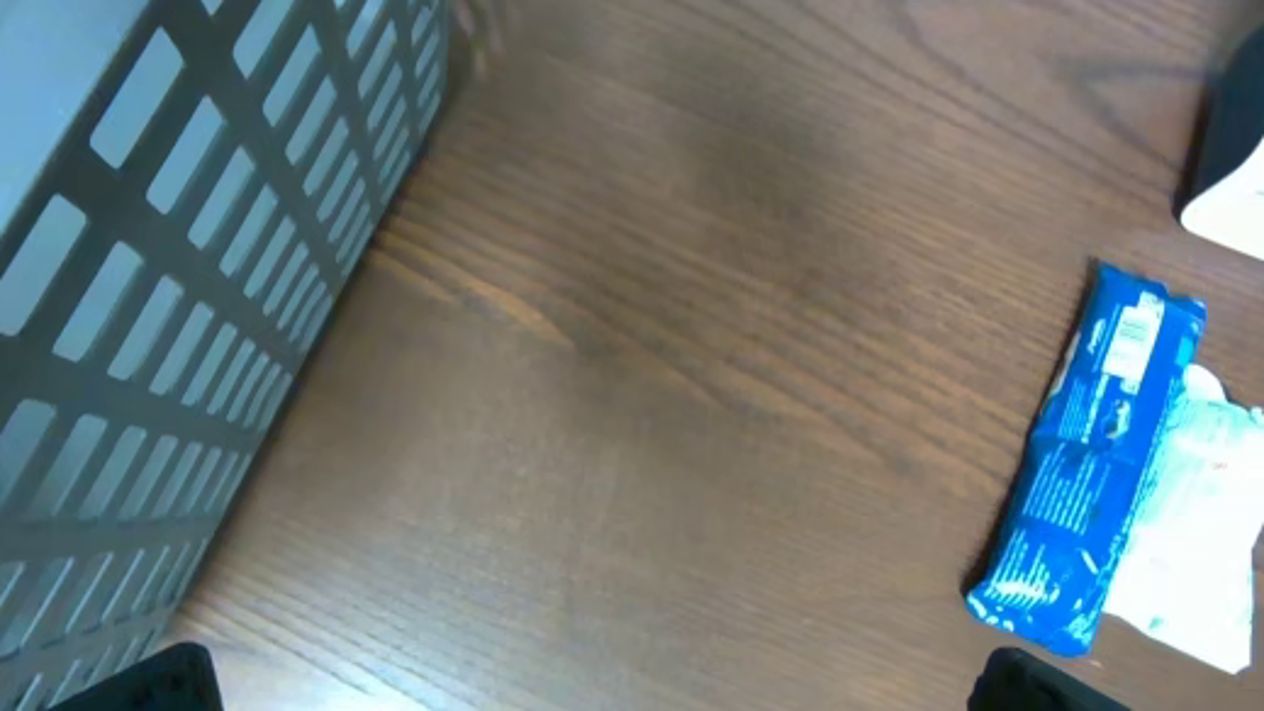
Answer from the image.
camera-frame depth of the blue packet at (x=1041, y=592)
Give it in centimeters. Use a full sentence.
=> The blue packet at (x=1041, y=592) has a depth from the camera of 36.2 cm.
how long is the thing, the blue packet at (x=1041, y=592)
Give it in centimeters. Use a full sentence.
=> The maximum extent of the blue packet at (x=1041, y=592) is roughly 18.8 cm.
